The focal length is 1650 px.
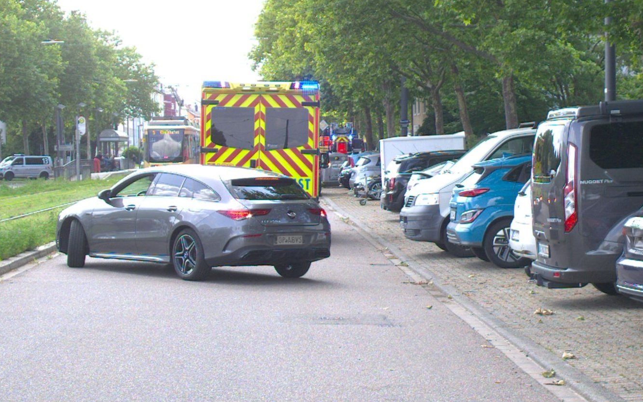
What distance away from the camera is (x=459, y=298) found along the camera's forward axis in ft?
61.4

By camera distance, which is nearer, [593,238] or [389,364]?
[389,364]

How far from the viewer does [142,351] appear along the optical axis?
13.1 metres

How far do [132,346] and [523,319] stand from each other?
435 centimetres

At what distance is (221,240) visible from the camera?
2027cm

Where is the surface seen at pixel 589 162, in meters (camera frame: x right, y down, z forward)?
(2.64, -0.38, 16.19)

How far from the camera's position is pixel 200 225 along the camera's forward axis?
68.8 feet

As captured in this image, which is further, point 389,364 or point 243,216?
point 243,216

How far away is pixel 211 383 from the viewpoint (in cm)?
1126

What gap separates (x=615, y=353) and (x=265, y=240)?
767 cm

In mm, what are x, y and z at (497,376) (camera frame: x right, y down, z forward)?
(1271, 1264, 11940)

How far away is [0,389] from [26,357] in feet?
6.06

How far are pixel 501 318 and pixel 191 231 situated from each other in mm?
5828

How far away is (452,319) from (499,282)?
4.23 meters

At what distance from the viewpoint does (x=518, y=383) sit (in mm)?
11669

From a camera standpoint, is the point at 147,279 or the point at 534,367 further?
the point at 147,279

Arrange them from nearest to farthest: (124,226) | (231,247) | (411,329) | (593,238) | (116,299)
(411,329)
(593,238)
(116,299)
(231,247)
(124,226)

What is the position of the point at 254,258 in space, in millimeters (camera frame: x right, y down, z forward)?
(-823, 700, 20095)

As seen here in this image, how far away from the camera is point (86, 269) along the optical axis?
22.2 m

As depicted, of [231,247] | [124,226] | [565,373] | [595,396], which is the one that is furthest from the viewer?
[124,226]

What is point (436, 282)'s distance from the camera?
20973mm

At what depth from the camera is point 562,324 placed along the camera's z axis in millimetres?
15348

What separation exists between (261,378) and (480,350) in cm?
266
